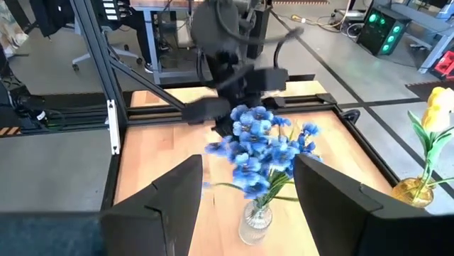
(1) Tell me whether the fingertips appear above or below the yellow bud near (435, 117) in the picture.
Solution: below
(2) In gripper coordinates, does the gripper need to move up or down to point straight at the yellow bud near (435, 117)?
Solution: down
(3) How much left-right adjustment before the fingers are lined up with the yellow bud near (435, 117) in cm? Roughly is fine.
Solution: right: 34 cm
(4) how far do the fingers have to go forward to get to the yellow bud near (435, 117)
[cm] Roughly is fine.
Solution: 27 cm
